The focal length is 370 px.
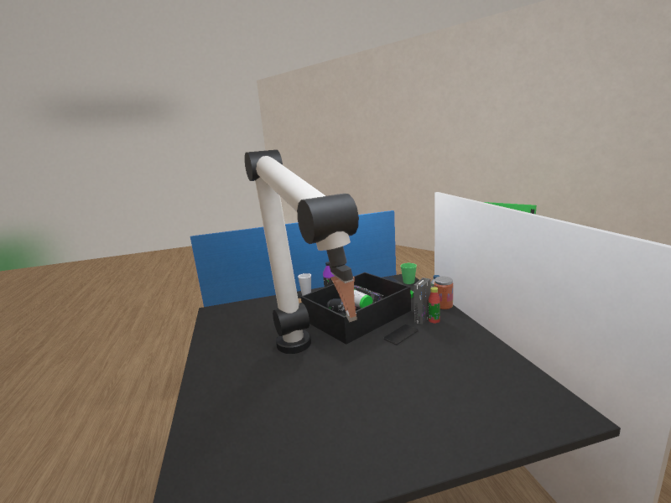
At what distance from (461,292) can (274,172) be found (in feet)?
4.166

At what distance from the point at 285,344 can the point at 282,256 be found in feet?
1.134

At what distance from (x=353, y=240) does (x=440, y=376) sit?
3.881ft

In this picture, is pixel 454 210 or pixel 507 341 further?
pixel 454 210

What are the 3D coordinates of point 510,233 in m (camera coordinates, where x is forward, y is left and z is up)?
(1.537, -0.727, 0.075)

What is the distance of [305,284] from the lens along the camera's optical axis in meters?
1.926

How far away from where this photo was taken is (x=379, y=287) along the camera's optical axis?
6.017ft

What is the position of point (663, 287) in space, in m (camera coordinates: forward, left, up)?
(0.988, -0.875, -0.095)

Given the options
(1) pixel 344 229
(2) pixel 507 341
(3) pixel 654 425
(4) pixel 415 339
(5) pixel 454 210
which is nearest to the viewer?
(1) pixel 344 229

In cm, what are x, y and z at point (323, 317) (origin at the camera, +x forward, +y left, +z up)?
(156.2, 5.1, -27.8)

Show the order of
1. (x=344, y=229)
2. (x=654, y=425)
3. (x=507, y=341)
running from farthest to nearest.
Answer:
(x=507, y=341) → (x=654, y=425) → (x=344, y=229)

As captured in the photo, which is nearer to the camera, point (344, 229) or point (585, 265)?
point (344, 229)

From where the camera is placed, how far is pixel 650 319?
1.032 metres

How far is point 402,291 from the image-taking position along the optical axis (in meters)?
1.646

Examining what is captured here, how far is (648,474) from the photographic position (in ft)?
3.614

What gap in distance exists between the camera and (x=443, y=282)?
65.43 inches

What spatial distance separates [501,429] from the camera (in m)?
1.006

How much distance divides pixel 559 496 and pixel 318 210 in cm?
156.3

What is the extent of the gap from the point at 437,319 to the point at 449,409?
20.95 inches

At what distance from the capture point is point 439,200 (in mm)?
2056

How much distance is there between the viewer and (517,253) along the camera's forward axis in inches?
59.67

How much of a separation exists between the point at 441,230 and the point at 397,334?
2.686 ft
